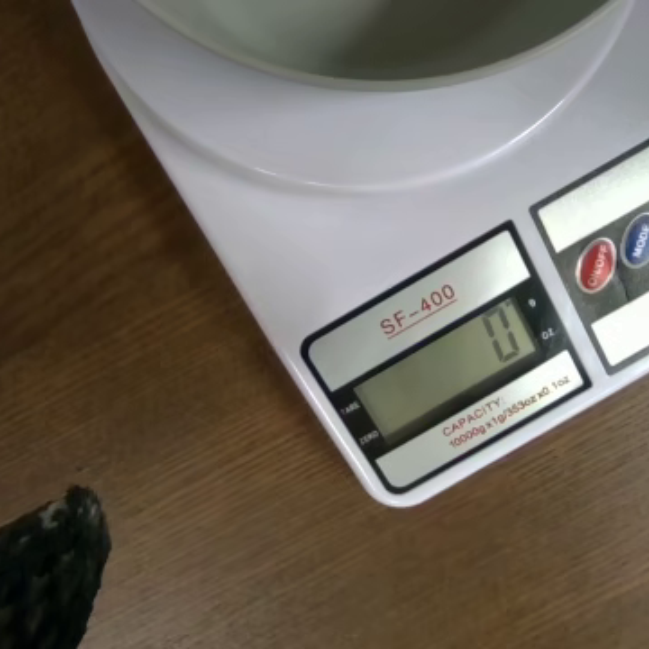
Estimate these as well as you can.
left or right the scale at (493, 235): Right
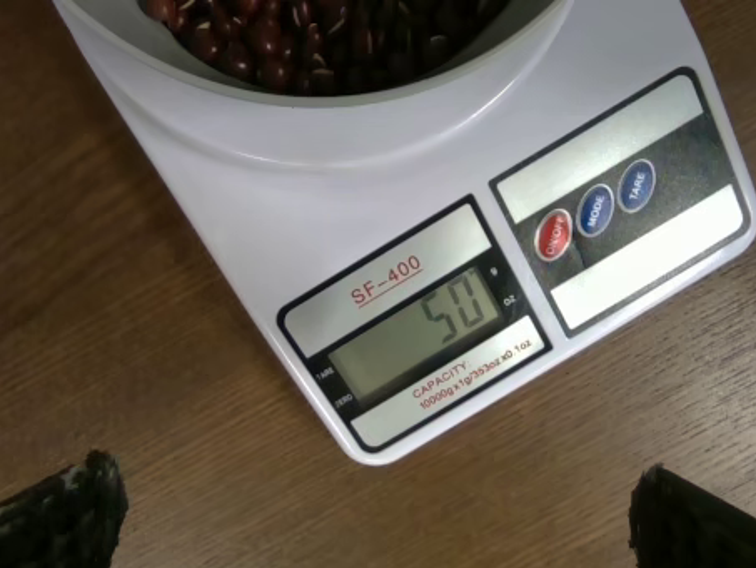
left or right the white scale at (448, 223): Right
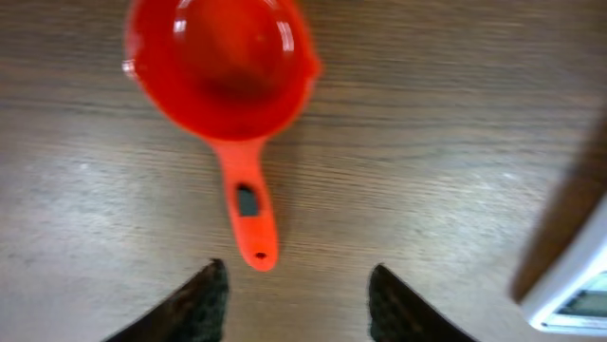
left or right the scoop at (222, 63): Left
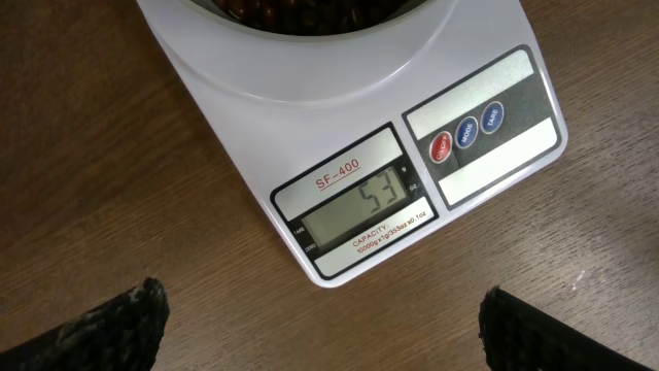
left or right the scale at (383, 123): Right
